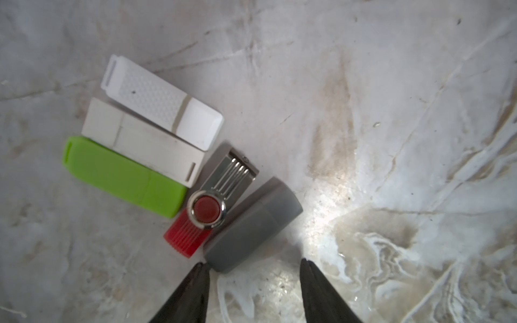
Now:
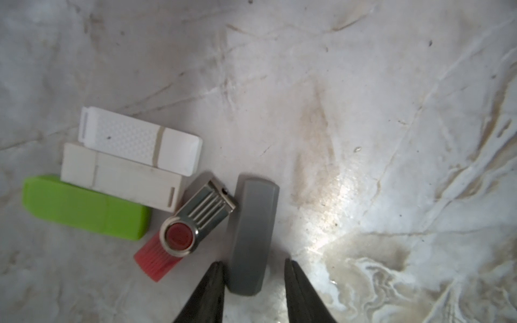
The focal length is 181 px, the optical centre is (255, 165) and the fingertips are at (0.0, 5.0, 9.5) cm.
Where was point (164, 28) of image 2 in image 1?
out of view
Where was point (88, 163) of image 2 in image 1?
[112, 122]
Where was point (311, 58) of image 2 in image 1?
[339, 27]
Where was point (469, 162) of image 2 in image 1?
[483, 145]
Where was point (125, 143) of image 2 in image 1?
[149, 102]
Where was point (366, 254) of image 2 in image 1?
[375, 229]
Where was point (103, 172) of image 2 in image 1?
[126, 134]
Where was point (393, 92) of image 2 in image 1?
[417, 69]
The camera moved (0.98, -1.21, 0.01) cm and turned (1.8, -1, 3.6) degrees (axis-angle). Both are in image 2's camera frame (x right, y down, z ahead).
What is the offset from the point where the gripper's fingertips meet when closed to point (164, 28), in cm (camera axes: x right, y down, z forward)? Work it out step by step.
In image 1: out of view, so can't triangulate
Estimated depth ≈ 7.9 cm
Right of the camera ≈ -4.0 cm
Down from the camera ≈ -5.6 cm
Offset = (right, down, depth) - fingertips = (-4.0, -5.6, 7.9) - (0.0, 5.0, 9.5) = (-4.0, -10.6, -1.6) cm
Between the fingers? no
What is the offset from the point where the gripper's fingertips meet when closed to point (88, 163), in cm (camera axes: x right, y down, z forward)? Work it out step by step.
In image 1: (112, 122)
Lens distortion: small, but non-square pixels can throw off triangulation
Estimated depth ≈ 7.6 cm
Right of the camera = (x - centre x) * depth / focal length = (88 - 255) * 7.6 / 181 = -7.0 cm
Down from the camera = (y - centre y) * depth / focal length = (163 - 165) * 7.6 / 181 = -0.1 cm
Offset = (right, down, depth) - fingertips = (-7.0, -0.1, 7.6) - (0.0, 5.0, 9.5) = (-7.0, -5.1, -1.9) cm
Between the fingers? no
